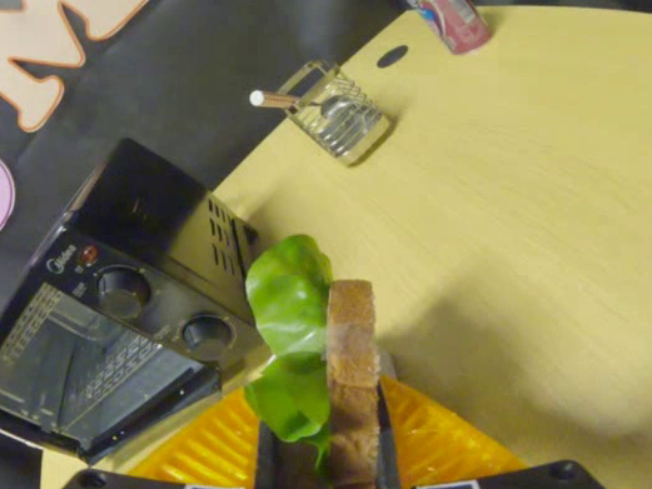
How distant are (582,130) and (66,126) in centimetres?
73.4

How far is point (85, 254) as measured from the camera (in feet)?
0.710

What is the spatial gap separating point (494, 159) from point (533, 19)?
0.244 metres

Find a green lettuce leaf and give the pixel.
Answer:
(290, 318)

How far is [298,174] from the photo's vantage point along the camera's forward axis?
49.1cm

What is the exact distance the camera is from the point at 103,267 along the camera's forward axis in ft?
0.732

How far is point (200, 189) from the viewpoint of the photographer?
405 millimetres

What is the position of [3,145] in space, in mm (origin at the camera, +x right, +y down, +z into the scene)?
(-596, -197, 559)

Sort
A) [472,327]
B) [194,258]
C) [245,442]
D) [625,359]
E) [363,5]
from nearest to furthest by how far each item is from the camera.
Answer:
[245,442]
[625,359]
[472,327]
[194,258]
[363,5]

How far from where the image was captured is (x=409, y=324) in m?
0.250

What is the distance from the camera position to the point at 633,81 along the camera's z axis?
0.206 meters

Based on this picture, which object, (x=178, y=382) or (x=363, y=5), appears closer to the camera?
(x=178, y=382)

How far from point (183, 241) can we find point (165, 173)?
11.5cm

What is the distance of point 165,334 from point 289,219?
21.2cm

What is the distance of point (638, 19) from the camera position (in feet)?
0.726

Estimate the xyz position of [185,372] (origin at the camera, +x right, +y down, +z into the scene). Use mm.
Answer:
(-116, 123, 312)

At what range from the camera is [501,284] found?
0.217 metres

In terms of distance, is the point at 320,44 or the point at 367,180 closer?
the point at 367,180

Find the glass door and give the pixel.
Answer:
(83, 368)
